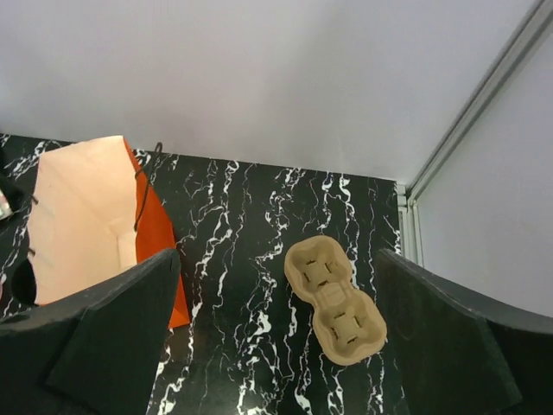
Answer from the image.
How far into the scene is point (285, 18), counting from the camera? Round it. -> 19 inches from the camera.
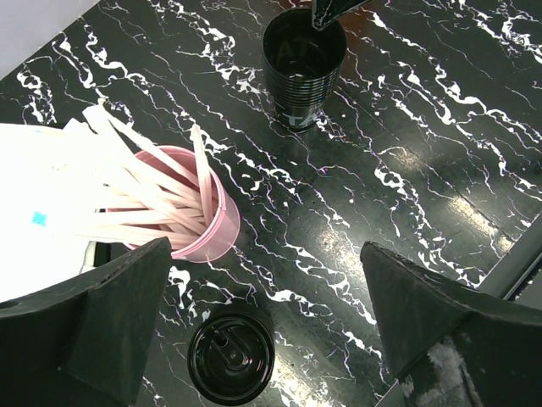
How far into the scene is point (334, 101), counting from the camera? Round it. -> 19 inches from the camera.
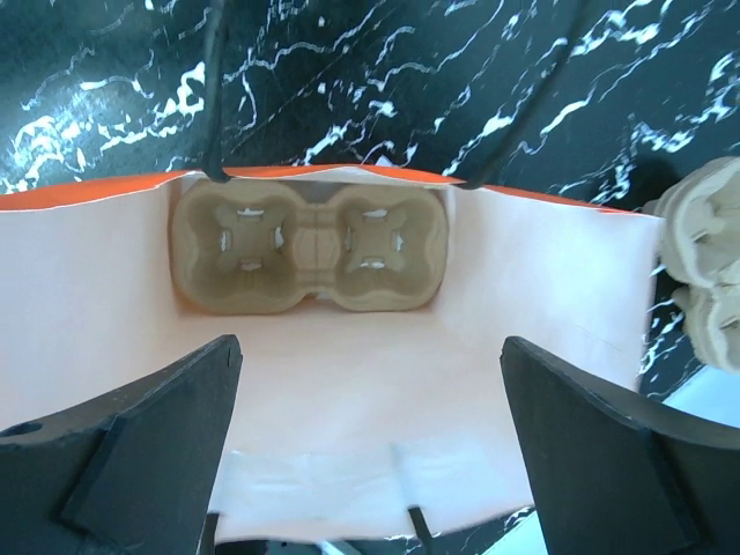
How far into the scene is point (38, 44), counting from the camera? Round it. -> 13 inches from the camera.
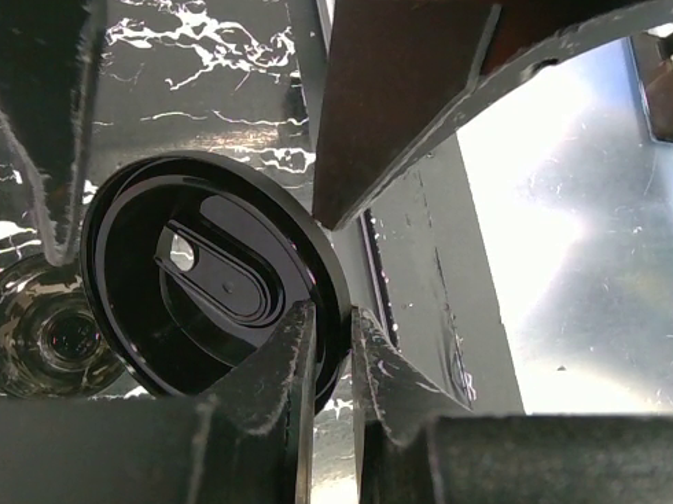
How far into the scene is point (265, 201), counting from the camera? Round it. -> 5 inches from the camera.
